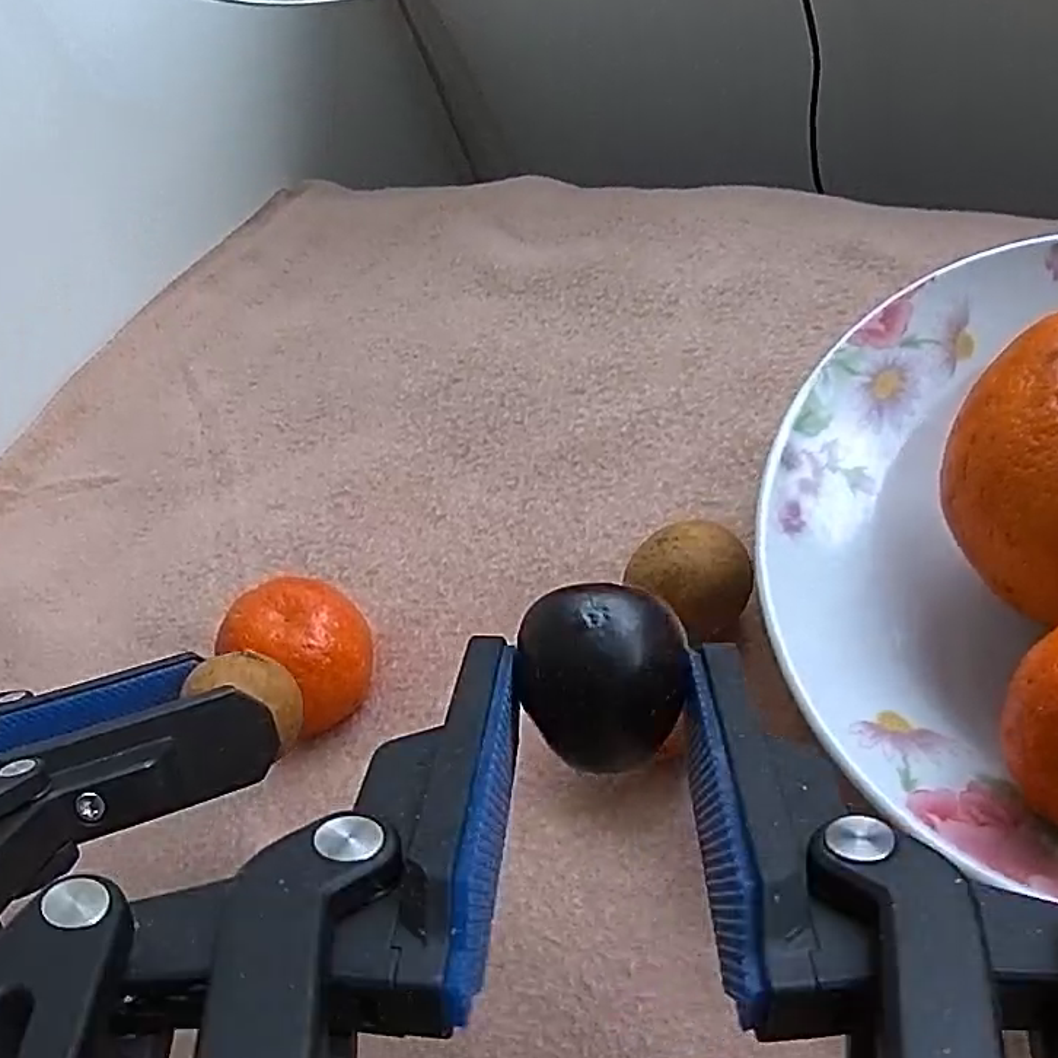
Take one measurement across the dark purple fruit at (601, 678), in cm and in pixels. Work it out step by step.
Physical size ≈ 2.6 cm
Edge pixels: (601, 583), (601, 774)
Size in the image = 774 - 583 = 191 px
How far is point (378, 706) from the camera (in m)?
0.218
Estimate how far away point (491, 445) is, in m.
0.277
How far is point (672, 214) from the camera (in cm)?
33.6
